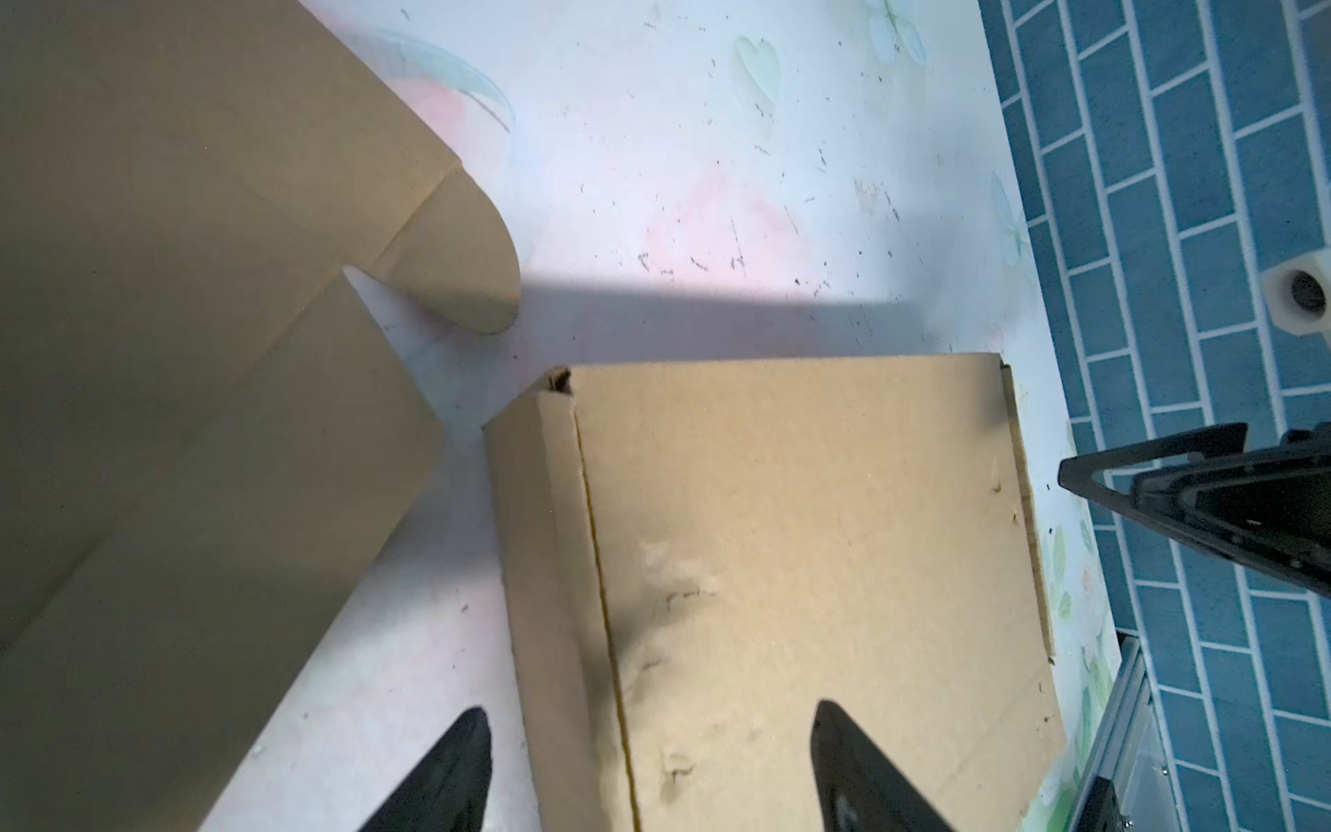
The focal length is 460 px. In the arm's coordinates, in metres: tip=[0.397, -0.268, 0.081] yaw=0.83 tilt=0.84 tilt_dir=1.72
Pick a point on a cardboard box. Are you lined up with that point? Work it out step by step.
Cardboard box: at (764, 524)
Where the gripper would land, going straight down: (597, 698)
Offset right in the image ≈ 0.055 m
Offset up in the image ≈ 0.037 m
Image right, in the arm's axes = (cos(yaw), sin(yaw)) = (cos(0.83), sin(0.83)) = (0.675, 0.738)
Image up, in the arm's axes = (-sin(yaw), cos(yaw)) = (-0.738, 0.675)
Move = offset right * image right + offset up * image up = 0.055 * (0.675, 0.738) + 0.037 * (-0.738, 0.675) = (0.010, 0.066) m
Target = tip + move = (0.397, -0.268) + (0.010, 0.066) = (0.407, -0.202) m
Distance to move = sqrt(0.010^2 + 0.066^2) = 0.067 m
Lined up (within 0.02 m)? 0.067 >= 0.02, so no
